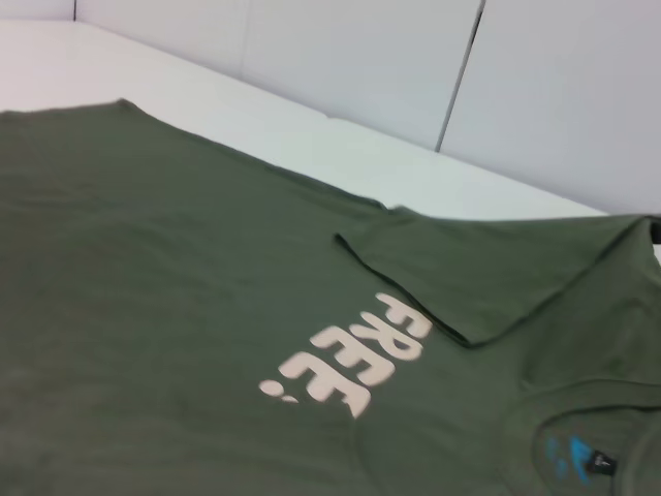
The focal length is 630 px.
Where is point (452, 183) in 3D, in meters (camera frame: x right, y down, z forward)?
(0.170, -0.089, 0.826)

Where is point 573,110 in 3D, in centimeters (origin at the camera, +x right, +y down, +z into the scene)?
(33.6, -19.0, 85.3)

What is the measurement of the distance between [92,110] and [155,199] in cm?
26.3

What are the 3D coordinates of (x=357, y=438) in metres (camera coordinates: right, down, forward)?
(0.018, 0.100, 0.336)

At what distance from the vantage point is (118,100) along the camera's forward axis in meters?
0.80

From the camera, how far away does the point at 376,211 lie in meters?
0.64

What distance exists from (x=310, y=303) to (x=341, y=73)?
2.088 ft

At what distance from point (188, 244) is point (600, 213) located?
59.0 cm

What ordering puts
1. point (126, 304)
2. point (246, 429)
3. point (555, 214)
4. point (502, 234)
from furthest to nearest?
1. point (555, 214)
2. point (502, 234)
3. point (126, 304)
4. point (246, 429)

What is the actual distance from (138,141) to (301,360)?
413 mm

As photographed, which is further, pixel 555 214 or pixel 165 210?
pixel 555 214

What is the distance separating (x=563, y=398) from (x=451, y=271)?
166 millimetres

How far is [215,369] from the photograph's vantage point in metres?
0.36

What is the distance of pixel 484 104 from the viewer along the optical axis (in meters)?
0.91

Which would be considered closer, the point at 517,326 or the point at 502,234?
the point at 517,326

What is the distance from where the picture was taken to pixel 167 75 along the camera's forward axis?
101.0 cm

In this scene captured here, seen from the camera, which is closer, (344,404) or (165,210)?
(344,404)

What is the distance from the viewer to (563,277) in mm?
553

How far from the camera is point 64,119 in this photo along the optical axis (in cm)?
71.2

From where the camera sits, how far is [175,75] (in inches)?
40.19

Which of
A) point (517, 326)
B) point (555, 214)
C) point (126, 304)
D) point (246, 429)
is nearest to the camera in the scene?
point (246, 429)

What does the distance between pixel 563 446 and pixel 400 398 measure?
0.314 feet

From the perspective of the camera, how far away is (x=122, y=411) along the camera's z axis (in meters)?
0.32
